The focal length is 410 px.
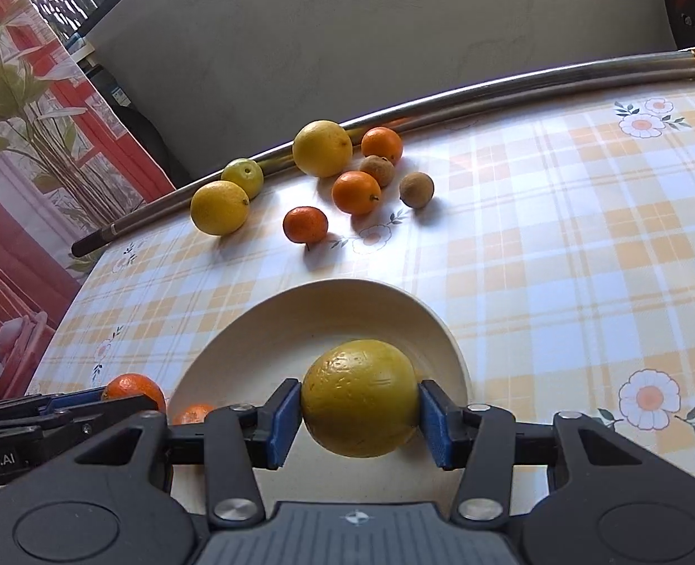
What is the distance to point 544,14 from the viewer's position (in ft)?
3.265

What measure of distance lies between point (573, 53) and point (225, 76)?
1.235m

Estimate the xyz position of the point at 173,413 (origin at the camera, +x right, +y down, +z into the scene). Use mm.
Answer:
(-113, 85, 244)

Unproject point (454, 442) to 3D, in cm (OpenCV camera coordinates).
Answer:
(2.5, 3.7, 9.0)

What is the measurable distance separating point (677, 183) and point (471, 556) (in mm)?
275

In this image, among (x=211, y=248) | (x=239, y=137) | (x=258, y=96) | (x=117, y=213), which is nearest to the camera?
(x=211, y=248)

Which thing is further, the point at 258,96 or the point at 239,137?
the point at 239,137

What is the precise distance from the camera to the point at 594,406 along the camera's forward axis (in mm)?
158

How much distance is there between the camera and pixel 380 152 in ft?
1.145

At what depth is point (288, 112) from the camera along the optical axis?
147.1cm

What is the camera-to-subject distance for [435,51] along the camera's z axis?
119.0 centimetres

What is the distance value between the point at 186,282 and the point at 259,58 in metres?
1.222

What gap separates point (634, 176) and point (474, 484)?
260 mm

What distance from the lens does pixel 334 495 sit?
18.7 cm

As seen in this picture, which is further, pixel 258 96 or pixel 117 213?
pixel 258 96

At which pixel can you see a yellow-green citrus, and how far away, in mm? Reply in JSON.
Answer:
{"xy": [360, 398], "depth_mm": 122}

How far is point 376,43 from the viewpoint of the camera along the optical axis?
1.209 meters

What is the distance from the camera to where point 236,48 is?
1287 millimetres
